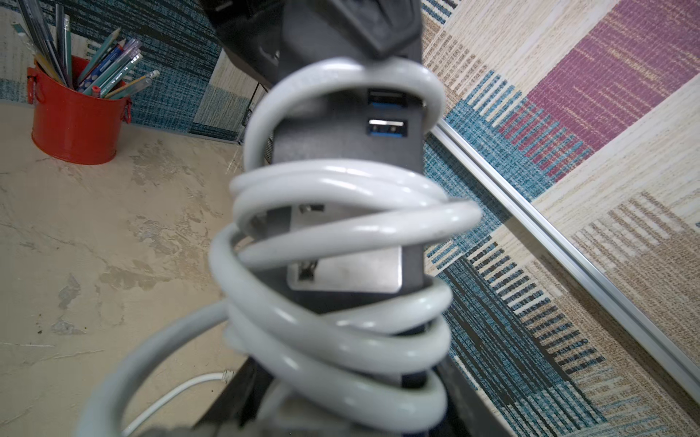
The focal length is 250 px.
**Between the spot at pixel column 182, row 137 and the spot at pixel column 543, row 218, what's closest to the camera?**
The spot at pixel column 543, row 218, by the look of it.

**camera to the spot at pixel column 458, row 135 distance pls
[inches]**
Maybe 17.9 in.

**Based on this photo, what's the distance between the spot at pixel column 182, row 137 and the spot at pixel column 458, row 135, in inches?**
About 23.7 in apart.

